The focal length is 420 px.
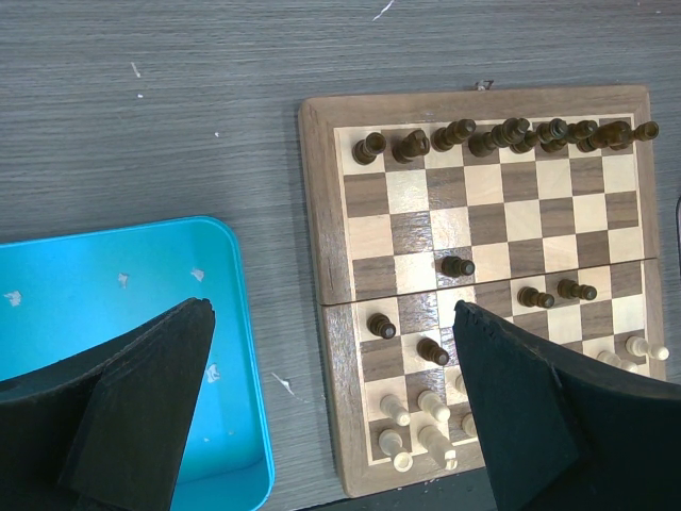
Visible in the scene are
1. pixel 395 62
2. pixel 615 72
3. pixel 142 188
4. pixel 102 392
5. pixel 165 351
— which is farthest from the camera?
pixel 615 72

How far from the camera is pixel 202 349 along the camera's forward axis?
0.454ft

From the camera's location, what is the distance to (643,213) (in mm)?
342

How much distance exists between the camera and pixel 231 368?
301 millimetres

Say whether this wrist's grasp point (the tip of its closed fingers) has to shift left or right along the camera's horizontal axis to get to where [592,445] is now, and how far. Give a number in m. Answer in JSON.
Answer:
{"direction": "right", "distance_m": 0.046}

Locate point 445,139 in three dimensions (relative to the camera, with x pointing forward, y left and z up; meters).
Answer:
(0.288, -0.072, 0.081)

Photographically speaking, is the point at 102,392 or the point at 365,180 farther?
the point at 365,180

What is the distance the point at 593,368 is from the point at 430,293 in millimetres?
221

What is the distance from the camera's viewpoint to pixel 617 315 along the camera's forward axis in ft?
1.118

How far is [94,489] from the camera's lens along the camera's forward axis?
0.077 meters

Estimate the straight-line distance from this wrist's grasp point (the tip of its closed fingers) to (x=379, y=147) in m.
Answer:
0.148

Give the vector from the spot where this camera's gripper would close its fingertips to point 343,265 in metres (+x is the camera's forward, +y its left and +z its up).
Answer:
(0.142, -0.005, 0.013)

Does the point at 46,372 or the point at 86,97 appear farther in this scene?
the point at 86,97

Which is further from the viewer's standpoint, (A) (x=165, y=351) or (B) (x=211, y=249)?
(B) (x=211, y=249)

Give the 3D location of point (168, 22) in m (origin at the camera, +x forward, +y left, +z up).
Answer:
(0.285, 0.119, 0.162)

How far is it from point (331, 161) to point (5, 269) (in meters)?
0.224

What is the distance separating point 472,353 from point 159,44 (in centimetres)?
28.7

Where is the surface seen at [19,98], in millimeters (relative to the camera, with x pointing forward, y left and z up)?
(268, 209, 103)

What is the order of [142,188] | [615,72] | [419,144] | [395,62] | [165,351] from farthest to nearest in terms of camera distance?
[615,72]
[395,62]
[142,188]
[419,144]
[165,351]

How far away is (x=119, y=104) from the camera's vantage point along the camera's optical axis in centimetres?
28.0

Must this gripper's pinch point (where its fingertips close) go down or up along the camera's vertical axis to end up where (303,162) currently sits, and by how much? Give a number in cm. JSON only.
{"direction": "up", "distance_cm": 8.5}

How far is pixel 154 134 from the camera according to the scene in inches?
11.25

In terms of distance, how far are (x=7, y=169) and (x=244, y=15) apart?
189 millimetres

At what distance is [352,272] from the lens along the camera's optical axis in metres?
0.293

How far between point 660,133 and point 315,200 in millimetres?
327

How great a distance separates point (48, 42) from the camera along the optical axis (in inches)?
10.64

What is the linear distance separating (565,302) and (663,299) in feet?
0.429
